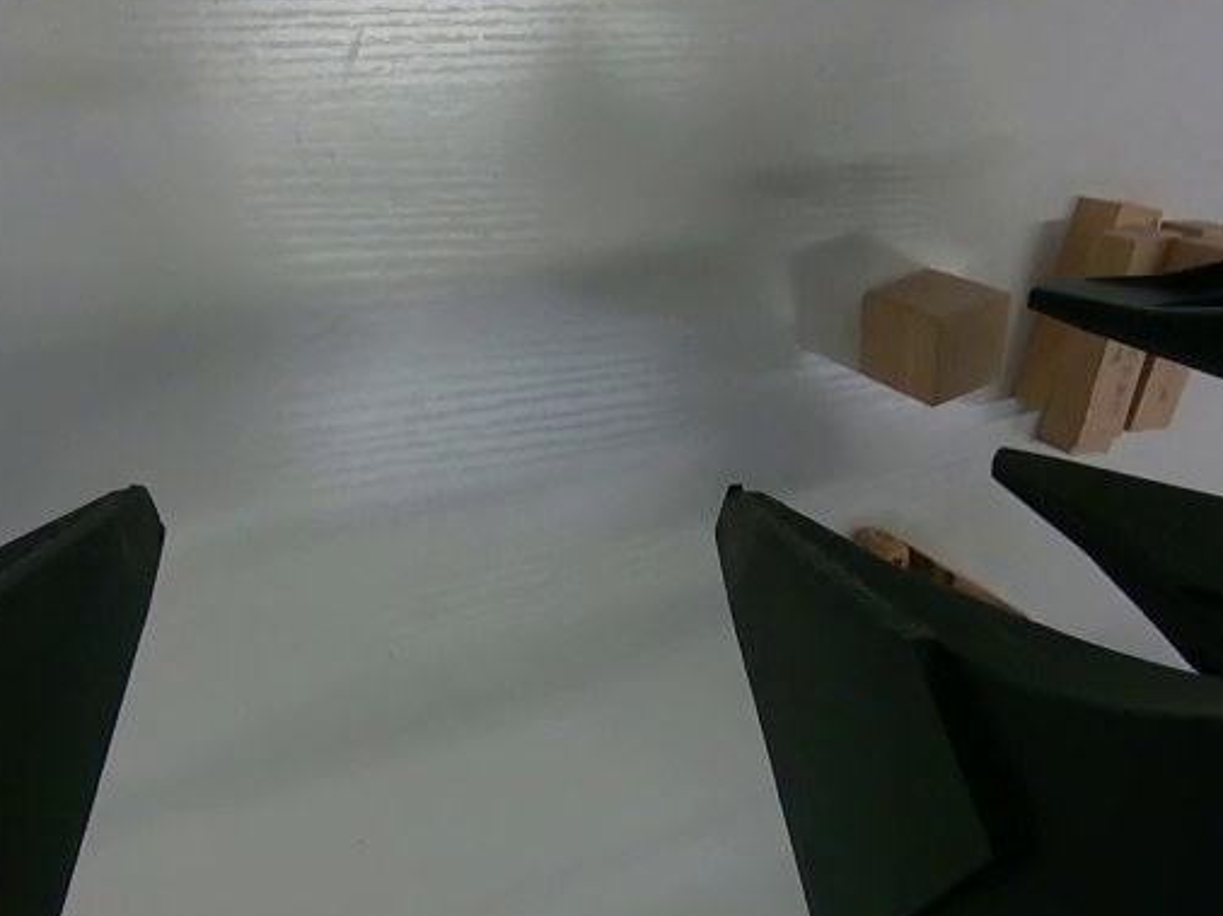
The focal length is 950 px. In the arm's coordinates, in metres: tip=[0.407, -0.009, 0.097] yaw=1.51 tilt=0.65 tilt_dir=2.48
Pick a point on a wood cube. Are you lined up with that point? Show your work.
Wood cube: pixel (936, 329)
Where the gripper would land if lowered vertically: (298, 354)
Error right in the image: about 0.182 m
Error up in the image: about -0.011 m (measured parallel to the ground, though from here the point appears above the landing spot)
Image right, in the arm's axes = (cos(yaw), sin(yaw)) = (cos(1.51), sin(1.51)) = (0.061, 0.998)
Image up, in the arm's axes = (-sin(yaw), cos(yaw)) = (-0.998, 0.061)
Move = error right * image right + error up * image up = 0.182 * (0.061, 0.998) + (-0.011) * (-0.998, 0.061) = (0.022, 0.181) m
Target = tip + move = (0.407, -0.009) + (0.022, 0.181) = (0.429, 0.172) m
Length of the move = sqrt(0.022^2 + 0.181^2) = 0.182 m
Lined up (within 0.02 m)? 0.182 >= 0.02, so no
